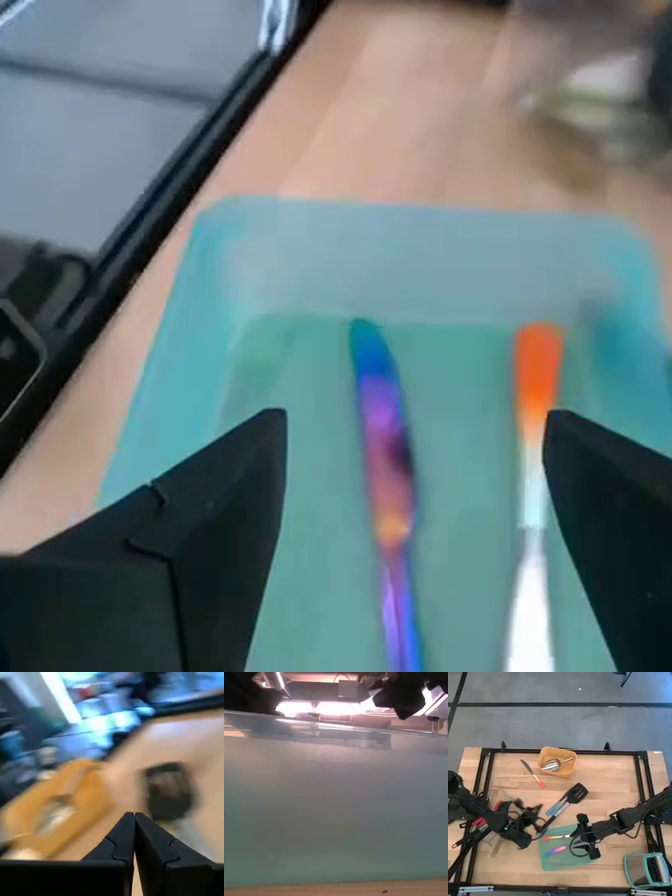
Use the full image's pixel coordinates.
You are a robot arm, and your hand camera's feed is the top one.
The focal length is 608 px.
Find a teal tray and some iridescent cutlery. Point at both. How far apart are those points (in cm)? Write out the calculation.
Teal tray: at (191, 404), depth ≈ 25.5 cm
Iridescent cutlery: at (383, 465), depth ≈ 25.3 cm
Difference in the image plane ≈ 8.5 cm
Depth difference = 25.5 − 25.3 = 0.2 cm
Distance = √(difference in the image plane² + depth difference²) = √(8.5² + 0.2²) = 8.5 cm
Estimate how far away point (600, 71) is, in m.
0.344
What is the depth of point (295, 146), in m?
0.389
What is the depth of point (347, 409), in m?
0.274
